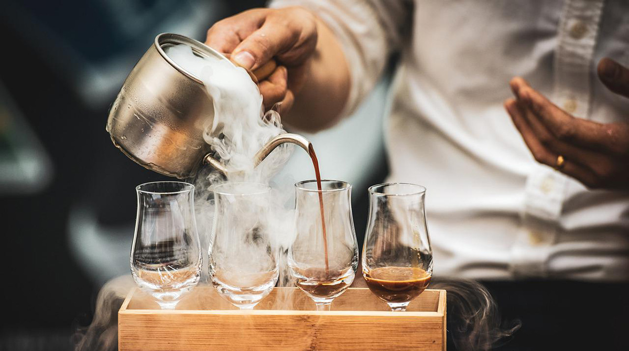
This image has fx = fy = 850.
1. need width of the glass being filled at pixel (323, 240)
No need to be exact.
6cm.
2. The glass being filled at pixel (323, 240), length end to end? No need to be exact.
11cm.
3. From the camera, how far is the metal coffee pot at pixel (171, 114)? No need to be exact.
76cm.
